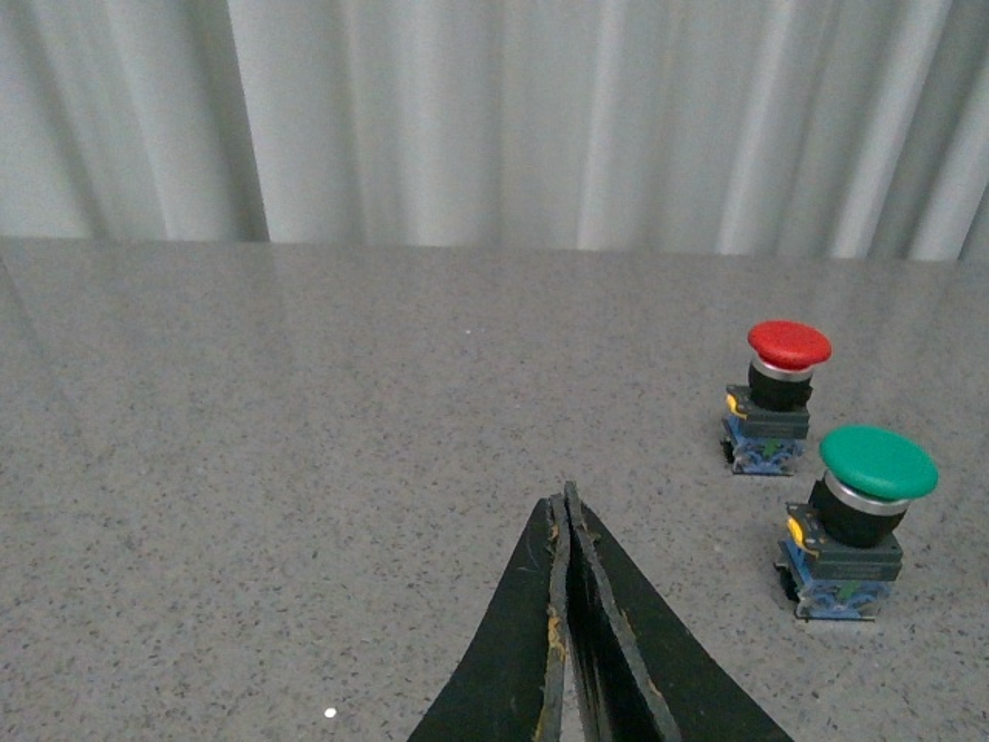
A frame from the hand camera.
<question>Estimate the red-capped button located at column 791, row 347's real width, not how big it looks in the image.</question>
<answer>About 37mm</answer>
<question>What's the straight distance from the green button located at column 873, row 459 over to the red-capped button located at column 791, row 347?</question>
<answer>About 87mm</answer>
